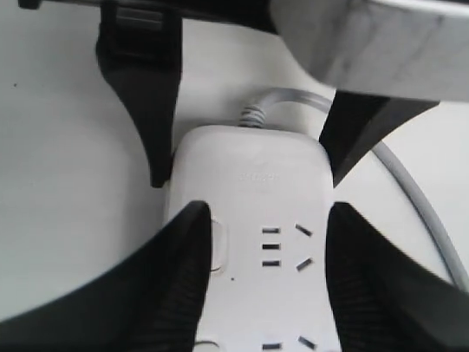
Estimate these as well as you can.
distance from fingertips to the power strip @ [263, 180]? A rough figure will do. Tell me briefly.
Measured from the fingertips, the power strip @ [263, 180] is 6 cm away.
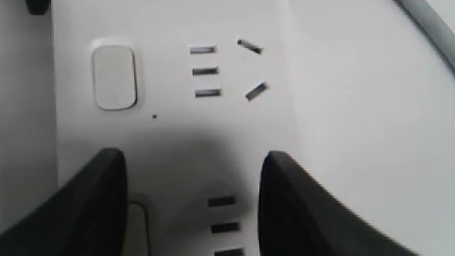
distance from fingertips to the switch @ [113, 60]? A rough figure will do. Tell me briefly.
Measured from the fingertips, the switch @ [113, 60] is 5 cm away.
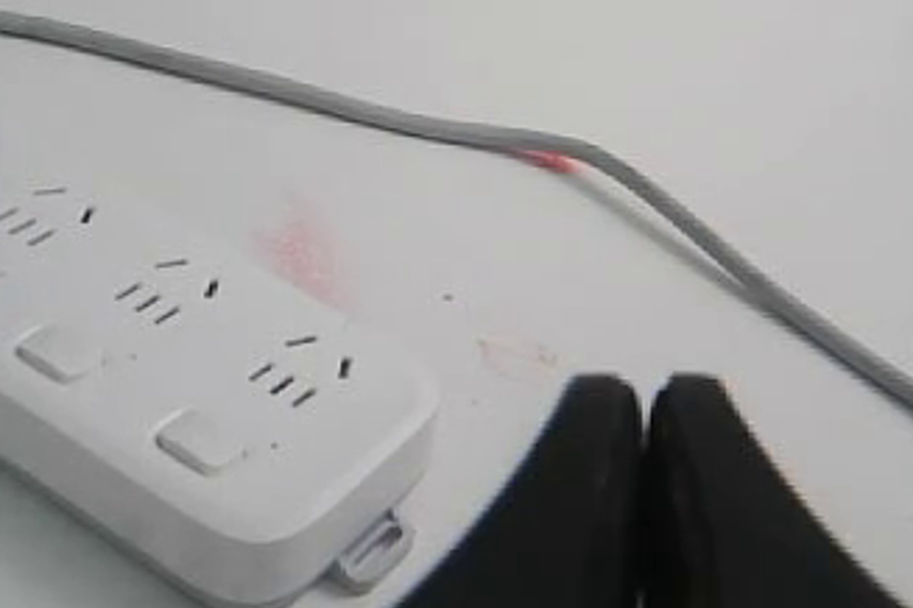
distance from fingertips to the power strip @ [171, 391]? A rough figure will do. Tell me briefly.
Measured from the fingertips, the power strip @ [171, 391] is 22 cm away.
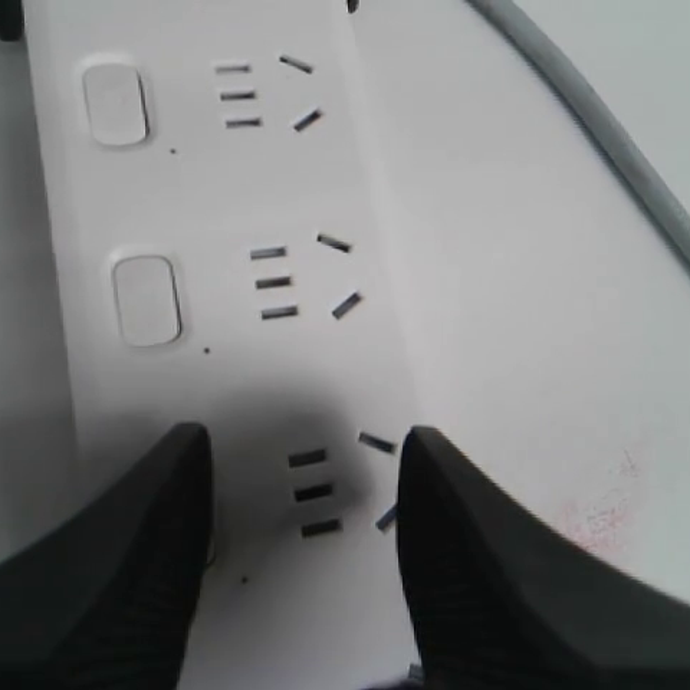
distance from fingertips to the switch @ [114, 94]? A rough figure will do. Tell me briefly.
Measured from the fingertips, the switch @ [114, 94] is 9 cm away.
